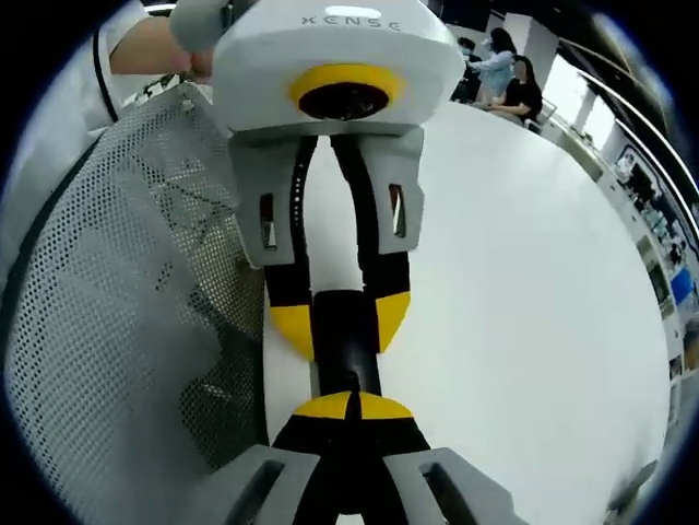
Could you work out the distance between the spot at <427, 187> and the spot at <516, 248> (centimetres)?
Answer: 12.8 centimetres
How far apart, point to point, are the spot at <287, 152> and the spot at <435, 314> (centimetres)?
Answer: 15.1 centimetres
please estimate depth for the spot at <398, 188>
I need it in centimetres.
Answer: 10.5 centimetres
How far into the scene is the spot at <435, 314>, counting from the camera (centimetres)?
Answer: 17.2 centimetres
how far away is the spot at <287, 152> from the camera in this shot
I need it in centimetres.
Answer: 8.8 centimetres
